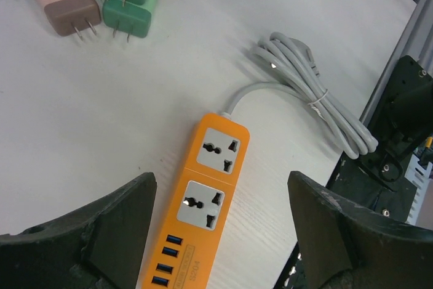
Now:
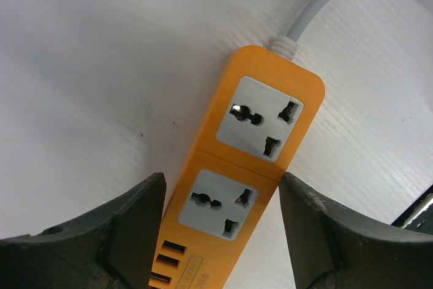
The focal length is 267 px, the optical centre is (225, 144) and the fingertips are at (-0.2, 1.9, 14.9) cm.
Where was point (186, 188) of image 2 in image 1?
[180, 194]
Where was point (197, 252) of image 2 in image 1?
[191, 242]
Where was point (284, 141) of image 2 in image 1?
[234, 162]
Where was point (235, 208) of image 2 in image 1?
[212, 206]
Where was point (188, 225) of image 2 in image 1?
[184, 221]
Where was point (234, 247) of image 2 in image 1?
[215, 235]
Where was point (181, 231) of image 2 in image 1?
[179, 226]
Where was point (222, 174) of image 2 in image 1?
[202, 183]
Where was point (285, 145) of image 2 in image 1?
[234, 164]
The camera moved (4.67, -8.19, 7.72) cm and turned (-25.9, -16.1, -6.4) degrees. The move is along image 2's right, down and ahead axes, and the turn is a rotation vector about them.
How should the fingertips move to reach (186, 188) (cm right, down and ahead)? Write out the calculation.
In image 1: (180, 194)
Lens distortion: small
Without the rotation = (180, 194) rotated by (25.9, 16.1, 6.4) degrees = (258, 69)
Parallax in y = 69 - 188 = -119 px
Pixels from centre = 69 - 144 = -75 px
Depth = (focal length · move down - pixels from centre · move ahead) / parallax = (267 · (-8.19) - (-75) · 7.72) / (-119) = (-2186.73 - (-579)) / (-119) = -1607.73 / (-119) = 13.5 cm
Right of the camera = (x - centre x) · depth / focal length = (186 - 225) · 13.5 / 267 = -2.0 cm
Down from the camera = (y - centre y) · depth / focal length = (188 - 144) · 13.5 / 267 = 2.2 cm
From the fingertips = (right, down, depth) - fingertips = (-2.0, 2.2, 13.5) - (-0.2, 1.9, 14.9) = (-1.8, 0.3, -1.4) cm
Would the fingertips close on that exact spot? yes
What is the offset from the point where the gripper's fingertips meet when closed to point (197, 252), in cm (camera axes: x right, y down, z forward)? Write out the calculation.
In image 1: (191, 242)
Lens distortion: small
Without the rotation = (191, 242) rotated by (25.9, 16.1, 6.4) degrees = (264, 117)
Parallax in y = 117 - 252 = -135 px
Pixels from centre = 117 - 144 = -27 px
Depth = (focal length · move down - pixels from centre · move ahead) / parallax = (267 · (-8.19) - (-27) · 7.72) / (-135) = (-2186.73 - (-208.44)) / (-135) = -1978.29 / (-135) = 14.7 cm
Right of the camera = (x - centre x) · depth / focal length = (197 - 225) · 14.7 / 267 = -1.5 cm
Down from the camera = (y - centre y) · depth / focal length = (252 - 144) · 14.7 / 267 = 5.9 cm
From the fingertips = (right, down, depth) - fingertips = (-1.5, 5.9, 14.7) - (-0.2, 1.9, 14.9) = (-1.3, 4.0, -0.2) cm
Would the fingertips close on that exact spot? no
